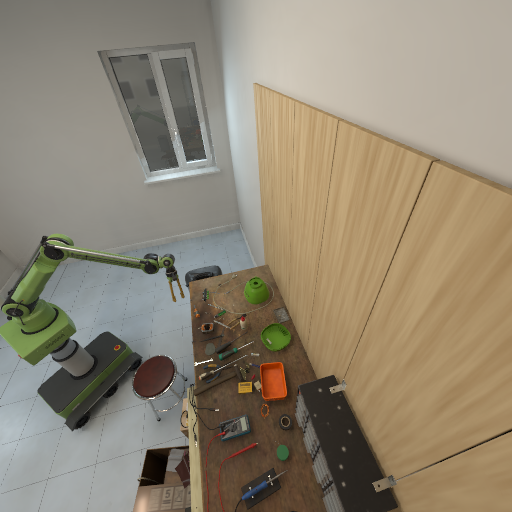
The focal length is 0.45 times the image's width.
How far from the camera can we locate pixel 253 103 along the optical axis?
4.738 feet

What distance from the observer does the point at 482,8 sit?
11.92 inches

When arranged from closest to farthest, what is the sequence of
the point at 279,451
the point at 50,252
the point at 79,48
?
the point at 279,451 → the point at 50,252 → the point at 79,48

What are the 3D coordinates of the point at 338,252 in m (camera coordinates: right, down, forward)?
(0.261, -0.011, 0.769)

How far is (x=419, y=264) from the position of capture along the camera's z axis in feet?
1.518

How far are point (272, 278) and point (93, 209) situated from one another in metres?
2.455

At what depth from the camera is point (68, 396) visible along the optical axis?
1755mm

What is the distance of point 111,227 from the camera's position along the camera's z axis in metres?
3.126

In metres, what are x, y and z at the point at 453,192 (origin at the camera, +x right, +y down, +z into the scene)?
(0.300, -0.096, 0.369)

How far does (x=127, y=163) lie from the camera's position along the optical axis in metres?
2.704

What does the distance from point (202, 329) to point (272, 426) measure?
0.653 metres

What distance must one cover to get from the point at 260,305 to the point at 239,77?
1560 mm

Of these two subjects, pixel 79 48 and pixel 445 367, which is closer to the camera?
pixel 445 367

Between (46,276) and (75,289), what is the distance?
190.3 cm

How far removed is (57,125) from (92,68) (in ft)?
2.116

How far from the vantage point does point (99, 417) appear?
73.10 inches

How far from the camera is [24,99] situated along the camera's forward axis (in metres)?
2.175

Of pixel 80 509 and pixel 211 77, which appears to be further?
pixel 211 77

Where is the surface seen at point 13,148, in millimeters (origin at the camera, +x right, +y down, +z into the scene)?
(-2370, -1051, 2374)

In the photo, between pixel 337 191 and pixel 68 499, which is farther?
pixel 68 499

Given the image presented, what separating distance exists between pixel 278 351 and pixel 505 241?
1261 mm

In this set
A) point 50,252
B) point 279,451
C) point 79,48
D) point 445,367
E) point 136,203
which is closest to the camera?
point 445,367

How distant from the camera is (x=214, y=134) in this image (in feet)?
8.978
